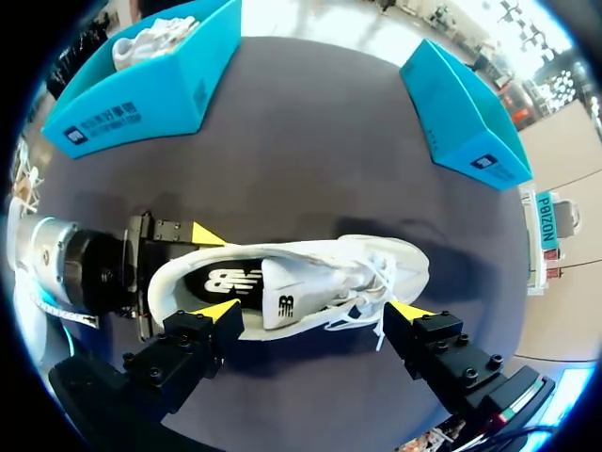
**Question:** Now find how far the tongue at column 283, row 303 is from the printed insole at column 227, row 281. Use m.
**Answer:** 0.076 metres

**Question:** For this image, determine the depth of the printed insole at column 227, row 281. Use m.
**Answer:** 0.170 metres

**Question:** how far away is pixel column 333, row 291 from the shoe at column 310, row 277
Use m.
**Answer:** 0.023 metres

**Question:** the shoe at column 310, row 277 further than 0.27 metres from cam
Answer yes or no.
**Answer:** no

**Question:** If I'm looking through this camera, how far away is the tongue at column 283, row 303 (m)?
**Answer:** 0.126 metres

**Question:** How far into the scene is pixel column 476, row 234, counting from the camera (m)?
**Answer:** 0.327 metres

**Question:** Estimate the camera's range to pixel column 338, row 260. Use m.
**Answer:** 0.150 metres

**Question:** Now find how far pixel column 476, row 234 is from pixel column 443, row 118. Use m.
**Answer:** 0.253 metres

